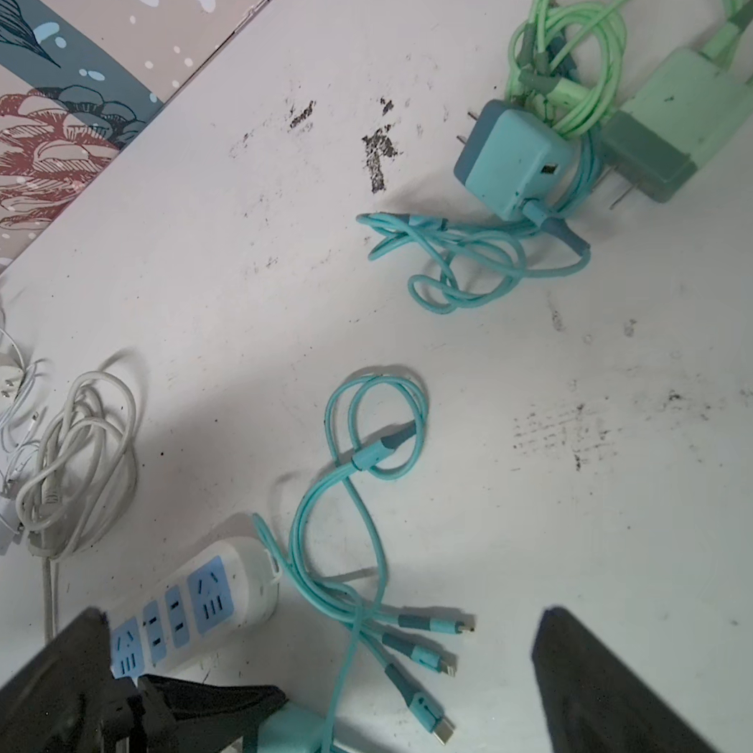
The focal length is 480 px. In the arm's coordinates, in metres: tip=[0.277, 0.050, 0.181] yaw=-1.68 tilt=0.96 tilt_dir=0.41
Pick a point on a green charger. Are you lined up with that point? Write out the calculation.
Green charger: at (683, 126)
Spot straight below the gripper: (529, 569)
Offset right in the image ≈ 0.091 m
Offset up in the image ≈ 0.167 m
Image right, in the arm's axes = (cos(yaw), sin(yaw)) = (cos(-1.68), sin(-1.68)) = (-0.109, -0.994)
Image up, in the arm's axes = (-sin(yaw), cos(yaw)) = (0.994, -0.109)
Move = offset right * image right + offset up * image up = 0.091 * (-0.109, -0.994) + 0.167 * (0.994, -0.109) = (0.156, -0.109) m
Goal = tip + move = (0.277, 0.050) + (0.156, -0.109) = (0.433, -0.059) m
Distance to move = sqrt(0.156^2 + (-0.109)^2) = 0.190 m
Lined up (within 0.02 m)? 0.190 >= 0.02, so no
